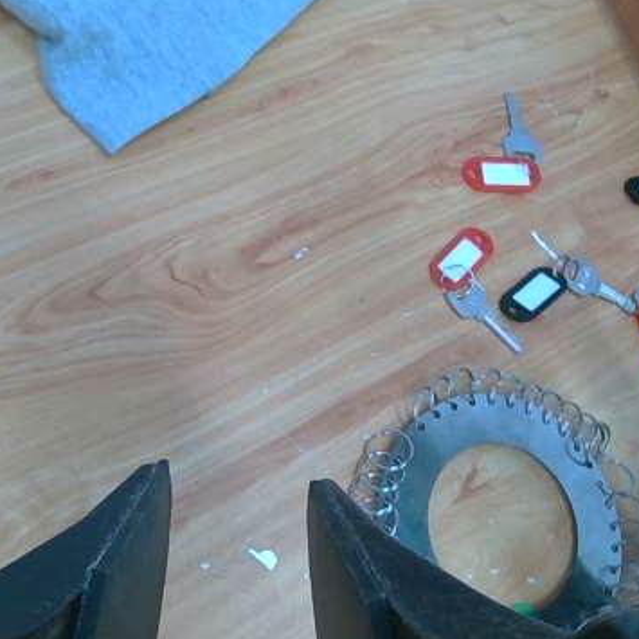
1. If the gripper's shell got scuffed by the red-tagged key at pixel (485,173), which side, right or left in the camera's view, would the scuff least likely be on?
left
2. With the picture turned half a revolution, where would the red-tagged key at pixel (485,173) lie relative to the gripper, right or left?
left
